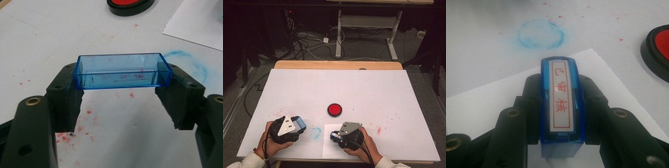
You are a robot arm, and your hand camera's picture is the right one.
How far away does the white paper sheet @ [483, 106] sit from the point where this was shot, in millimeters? 123 mm or so.
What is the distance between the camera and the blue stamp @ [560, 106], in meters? It's about 0.085 m away.
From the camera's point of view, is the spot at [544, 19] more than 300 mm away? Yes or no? No.
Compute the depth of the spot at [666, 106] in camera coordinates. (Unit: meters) Its depth is about 0.141 m.
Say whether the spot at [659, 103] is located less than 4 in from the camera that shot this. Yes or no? No.
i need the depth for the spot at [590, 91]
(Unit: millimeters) Looks like 86 mm.
